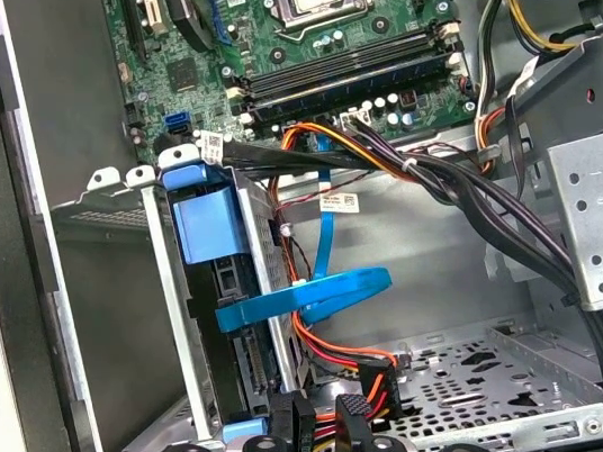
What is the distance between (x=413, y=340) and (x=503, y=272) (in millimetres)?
89

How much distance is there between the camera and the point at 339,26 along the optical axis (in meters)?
0.323

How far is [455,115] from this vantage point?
1.031 feet

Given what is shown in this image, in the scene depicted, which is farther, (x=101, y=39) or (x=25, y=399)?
(x=101, y=39)

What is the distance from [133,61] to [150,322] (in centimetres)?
19.6

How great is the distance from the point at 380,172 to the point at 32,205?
230 mm

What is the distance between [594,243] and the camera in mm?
161

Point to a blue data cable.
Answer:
(313, 292)

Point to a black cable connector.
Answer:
(377, 373)

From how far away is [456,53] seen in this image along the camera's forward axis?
29.8 cm

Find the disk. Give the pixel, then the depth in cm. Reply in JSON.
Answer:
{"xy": [205, 225], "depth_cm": 18.1}

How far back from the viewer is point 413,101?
31.2 centimetres

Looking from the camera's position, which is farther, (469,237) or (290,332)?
(469,237)

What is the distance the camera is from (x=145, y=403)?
0.244m

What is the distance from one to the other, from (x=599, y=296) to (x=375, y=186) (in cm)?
18.8

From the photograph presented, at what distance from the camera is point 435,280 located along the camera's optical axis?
32.6 cm

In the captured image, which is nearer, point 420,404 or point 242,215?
point 242,215

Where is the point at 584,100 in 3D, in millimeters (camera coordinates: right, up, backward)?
(120, 53, -194)

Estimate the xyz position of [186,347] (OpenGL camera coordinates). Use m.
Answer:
(-0.048, -0.051, -0.181)

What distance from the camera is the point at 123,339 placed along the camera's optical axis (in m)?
0.247
